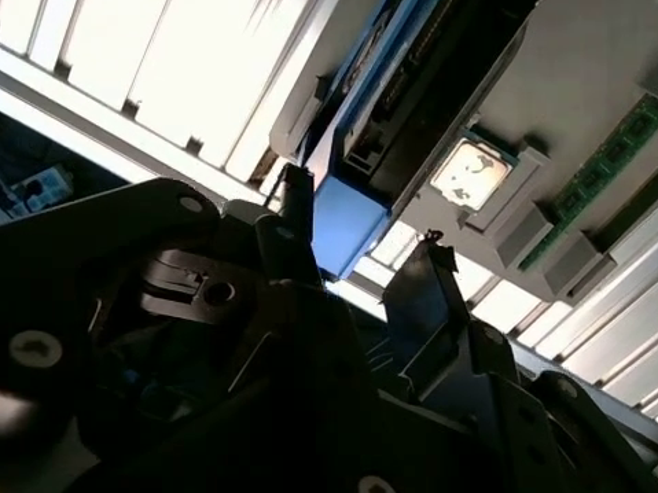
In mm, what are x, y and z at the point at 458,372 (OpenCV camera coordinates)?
(26, 26, 110)

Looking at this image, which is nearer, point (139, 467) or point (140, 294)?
point (139, 467)

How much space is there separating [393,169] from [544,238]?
17.9 cm

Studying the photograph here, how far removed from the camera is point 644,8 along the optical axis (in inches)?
10.33

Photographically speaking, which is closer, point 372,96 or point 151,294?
point 151,294

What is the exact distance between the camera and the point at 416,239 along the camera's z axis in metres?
0.331

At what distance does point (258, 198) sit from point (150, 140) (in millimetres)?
69

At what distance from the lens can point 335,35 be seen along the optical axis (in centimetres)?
27.3

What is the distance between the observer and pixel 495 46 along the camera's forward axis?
13.3cm

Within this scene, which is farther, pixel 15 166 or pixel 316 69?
pixel 15 166

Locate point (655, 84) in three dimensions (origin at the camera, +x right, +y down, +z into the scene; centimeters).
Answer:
(15.6, -7.7, 26.6)

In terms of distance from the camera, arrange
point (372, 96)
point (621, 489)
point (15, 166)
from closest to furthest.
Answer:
point (621, 489) < point (372, 96) < point (15, 166)

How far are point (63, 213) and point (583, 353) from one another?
0.363m

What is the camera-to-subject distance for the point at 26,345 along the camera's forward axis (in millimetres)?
65

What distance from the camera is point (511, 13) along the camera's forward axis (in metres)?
0.129

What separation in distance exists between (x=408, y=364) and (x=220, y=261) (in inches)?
2.03

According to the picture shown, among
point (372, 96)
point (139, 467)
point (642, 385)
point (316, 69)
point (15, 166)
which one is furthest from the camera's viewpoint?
point (15, 166)

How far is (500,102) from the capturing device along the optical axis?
0.284 m

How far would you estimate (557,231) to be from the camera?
0.954 ft

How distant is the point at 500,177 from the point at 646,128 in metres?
0.070

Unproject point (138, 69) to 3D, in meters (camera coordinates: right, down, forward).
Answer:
(-0.102, -0.094, 0.291)

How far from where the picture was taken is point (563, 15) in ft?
0.866

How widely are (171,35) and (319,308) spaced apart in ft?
0.780
